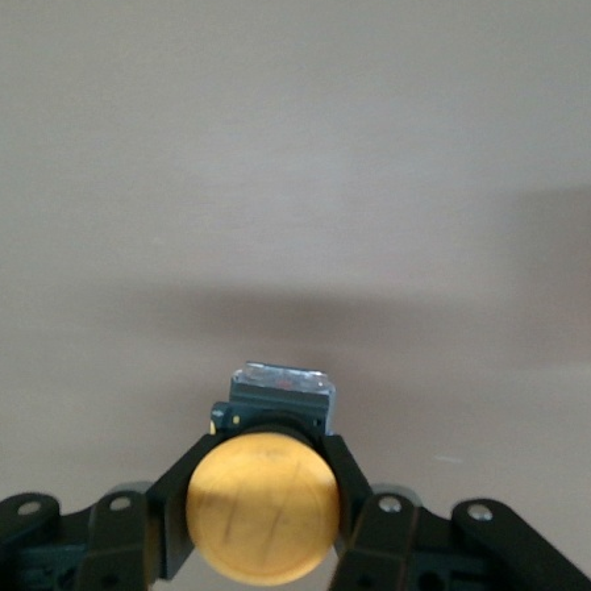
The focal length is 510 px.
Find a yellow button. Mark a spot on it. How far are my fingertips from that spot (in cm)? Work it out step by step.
Where the fingertips would meet: at (275, 462), depth ≈ 16.4 cm
Yellow button: at (262, 504), depth ≈ 12.2 cm
Ahead = object depth − fingertip depth = 12.2 − 16.4 = -4.2 cm
Right of the fingertips ≈ 0.0 cm
Down from the fingertips ≈ -0.5 cm
Total distance = √(ahead² + right² + down²) = √((-4.2)² + 0.0² + (-0.5)²) = 4.2 cm
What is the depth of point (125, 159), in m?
0.313
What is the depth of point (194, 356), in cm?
32.3
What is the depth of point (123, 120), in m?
0.311
